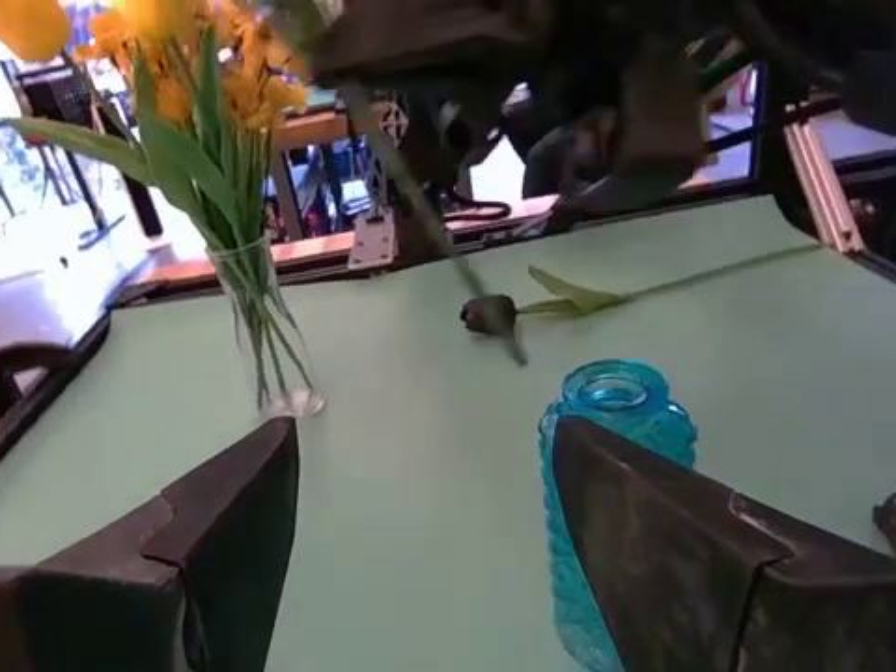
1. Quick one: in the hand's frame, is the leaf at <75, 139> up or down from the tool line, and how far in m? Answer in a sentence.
In the wrist view, the vertical jog that puts the tool tip in line with the leaf at <75, 139> is 0.048m up.
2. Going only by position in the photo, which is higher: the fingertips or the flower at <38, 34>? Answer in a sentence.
The flower at <38, 34> is higher in the photo.
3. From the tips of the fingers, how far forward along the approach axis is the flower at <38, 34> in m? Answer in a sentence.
The remaining forward travel before the fingers are even with the flower at <38, 34> is 0.222m.
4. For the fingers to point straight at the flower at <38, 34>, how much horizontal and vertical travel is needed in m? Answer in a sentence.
To center the flower at <38, 34> on the tool axis, the gripper moves 0.170m to the left and 0.096m up.
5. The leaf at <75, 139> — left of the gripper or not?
yes
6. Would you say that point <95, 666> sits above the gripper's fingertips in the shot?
No.
